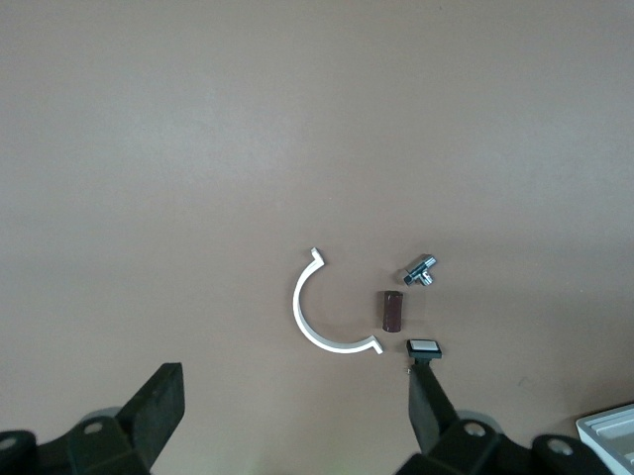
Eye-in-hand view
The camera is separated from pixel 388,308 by 60.5 cm.
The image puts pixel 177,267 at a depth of 63.2 cm.
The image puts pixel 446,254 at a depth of 61.1 cm.
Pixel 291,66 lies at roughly 57.8 cm from the camera.
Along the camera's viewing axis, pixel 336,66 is 57.5 cm out.
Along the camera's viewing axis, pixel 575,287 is 61.0 cm out.
